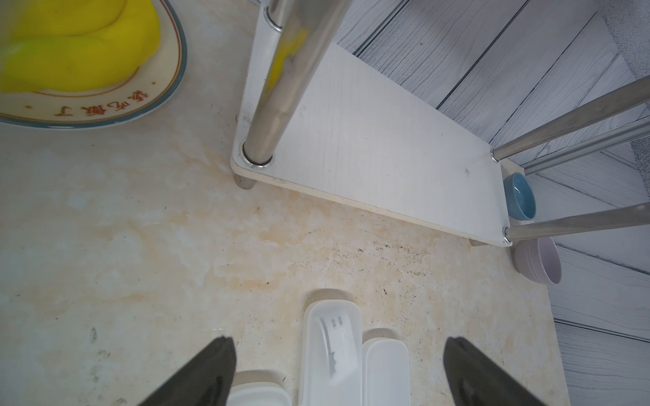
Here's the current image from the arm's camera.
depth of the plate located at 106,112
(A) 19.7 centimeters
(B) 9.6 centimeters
(A)
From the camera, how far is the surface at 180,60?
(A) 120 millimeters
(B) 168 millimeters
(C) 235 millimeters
(C)
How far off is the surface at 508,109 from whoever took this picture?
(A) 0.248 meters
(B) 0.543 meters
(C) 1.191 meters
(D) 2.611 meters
(B)
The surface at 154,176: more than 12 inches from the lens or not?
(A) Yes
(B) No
(B)
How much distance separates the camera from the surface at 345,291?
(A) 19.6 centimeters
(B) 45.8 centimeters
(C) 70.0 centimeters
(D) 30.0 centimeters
(D)
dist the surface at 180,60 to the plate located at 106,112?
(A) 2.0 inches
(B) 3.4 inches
(B)
